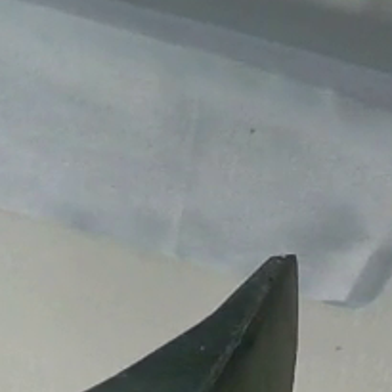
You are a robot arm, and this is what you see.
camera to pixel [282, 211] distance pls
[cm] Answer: Pixel [282, 211] sits about 18.4 cm away.
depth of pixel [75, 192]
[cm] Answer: About 20.5 cm.
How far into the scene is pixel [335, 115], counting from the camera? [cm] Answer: I'd estimate 16.5 cm.
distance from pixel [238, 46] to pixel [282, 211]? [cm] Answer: It's about 4.1 cm.
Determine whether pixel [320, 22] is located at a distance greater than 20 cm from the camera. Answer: no
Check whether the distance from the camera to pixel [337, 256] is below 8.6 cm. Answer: no
